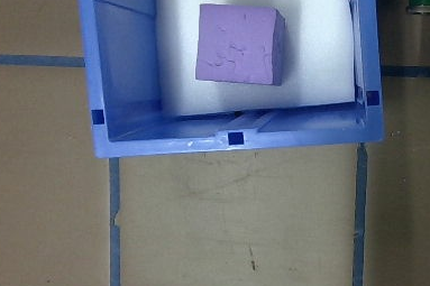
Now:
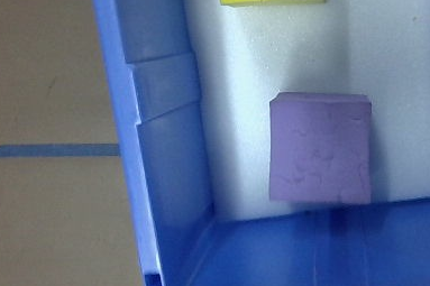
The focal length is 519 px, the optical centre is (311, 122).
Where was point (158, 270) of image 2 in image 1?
[102, 108]
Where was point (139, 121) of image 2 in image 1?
out of view
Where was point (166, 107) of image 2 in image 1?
[121, 1]
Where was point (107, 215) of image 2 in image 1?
[77, 118]
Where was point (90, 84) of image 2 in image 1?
[72, 9]
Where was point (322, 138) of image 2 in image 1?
[238, 34]
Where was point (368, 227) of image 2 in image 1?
[278, 117]
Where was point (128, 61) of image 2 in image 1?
out of view
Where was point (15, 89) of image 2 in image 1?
[12, 10]
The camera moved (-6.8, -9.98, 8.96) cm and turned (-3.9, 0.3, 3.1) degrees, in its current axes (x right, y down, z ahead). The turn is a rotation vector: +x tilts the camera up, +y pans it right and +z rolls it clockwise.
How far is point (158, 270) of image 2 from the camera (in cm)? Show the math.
In image 1: (102, 108)
Lens distortion: small
With the camera's turn undone = (102, 108) rotated by (3.9, -0.3, -3.1) degrees = (97, 84)
Parallax in y = 84 - 270 = -186 px
Pixels from centre = 84 - 122 = -38 px
Depth = (focal length * move down - pixels from centre * move ahead) / parallax = (519 * (-9.98) - (-38) * 8.96) / (-186) = (-5179.62 - (-340.48)) / (-186) = -4839.14 / (-186) = 26.0 cm
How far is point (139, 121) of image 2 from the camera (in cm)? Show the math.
In image 1: out of view, so can't triangulate
Depth by eye: about 25.5 cm
